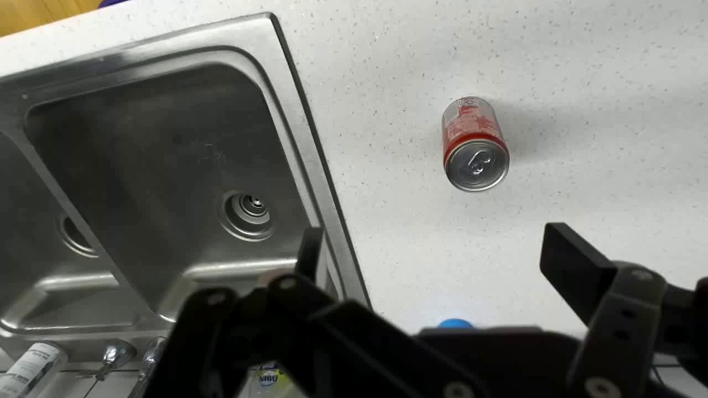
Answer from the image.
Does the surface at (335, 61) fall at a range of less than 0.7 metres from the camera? yep
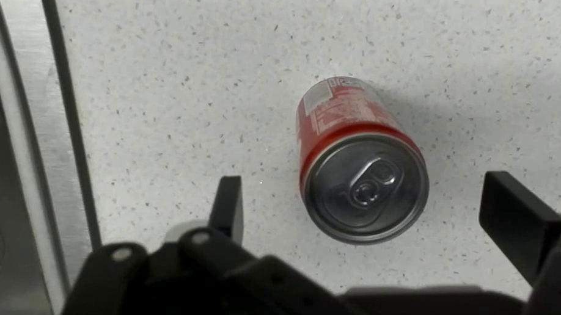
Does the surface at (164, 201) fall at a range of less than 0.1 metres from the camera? nope
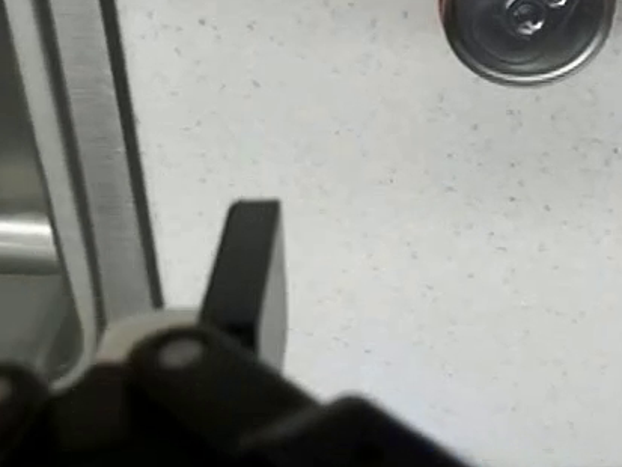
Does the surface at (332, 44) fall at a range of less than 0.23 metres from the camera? nope
